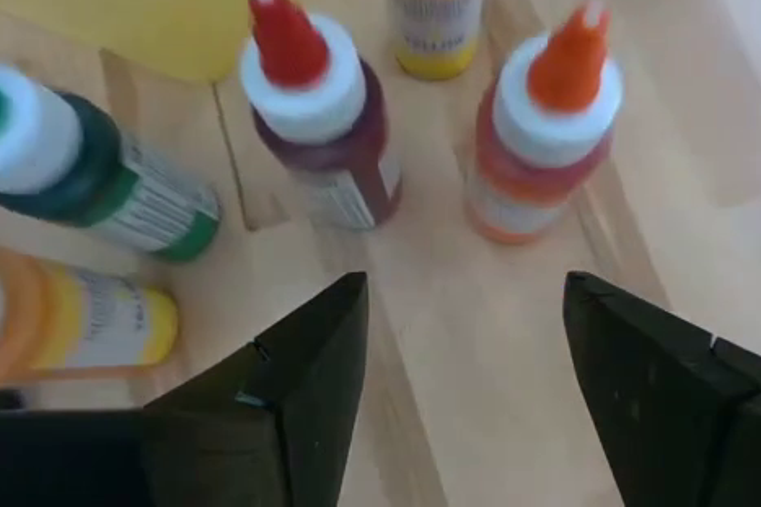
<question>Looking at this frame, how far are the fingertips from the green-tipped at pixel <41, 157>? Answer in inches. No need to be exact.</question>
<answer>Approximately 4 in</answer>
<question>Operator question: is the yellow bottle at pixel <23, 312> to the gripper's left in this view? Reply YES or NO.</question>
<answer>YES</answer>
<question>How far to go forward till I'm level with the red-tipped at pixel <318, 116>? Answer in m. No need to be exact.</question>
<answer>Approximately 0.02 m</answer>
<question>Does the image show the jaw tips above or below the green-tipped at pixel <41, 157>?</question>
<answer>Below</answer>
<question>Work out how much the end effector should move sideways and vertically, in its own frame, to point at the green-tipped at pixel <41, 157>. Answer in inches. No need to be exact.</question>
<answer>4 in left and 1 in up</answer>
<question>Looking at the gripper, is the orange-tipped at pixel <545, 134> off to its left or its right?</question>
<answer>Right</answer>
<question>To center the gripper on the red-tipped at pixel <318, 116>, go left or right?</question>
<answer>Left</answer>
